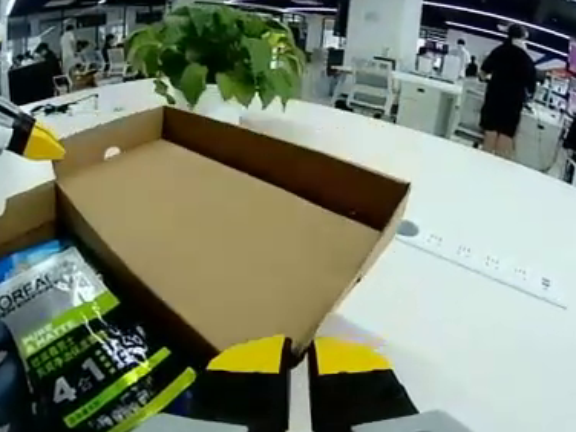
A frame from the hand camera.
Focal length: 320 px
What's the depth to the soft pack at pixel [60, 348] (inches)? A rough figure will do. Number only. 5
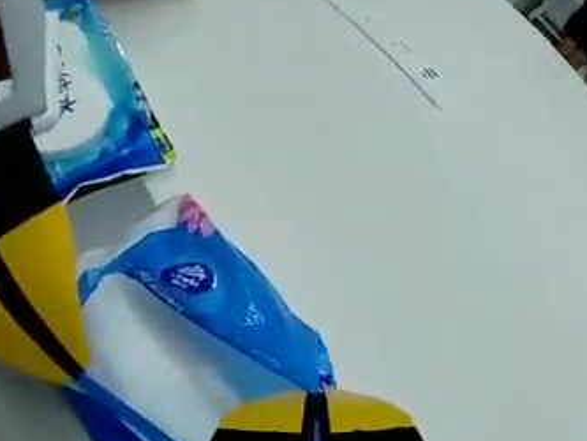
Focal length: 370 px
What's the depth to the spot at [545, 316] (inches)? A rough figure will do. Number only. 10
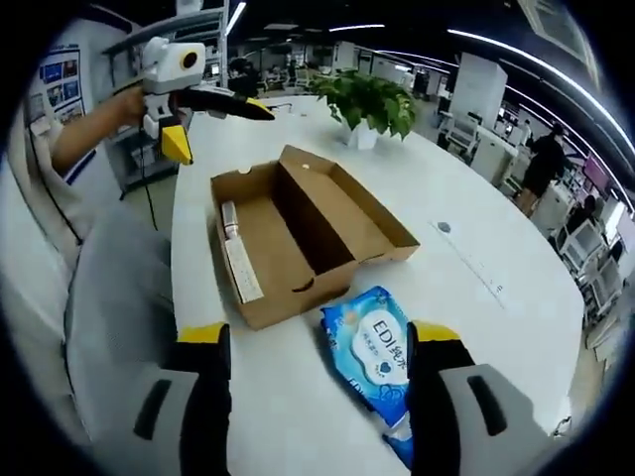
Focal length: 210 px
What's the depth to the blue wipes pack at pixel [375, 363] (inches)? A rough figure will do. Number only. 8
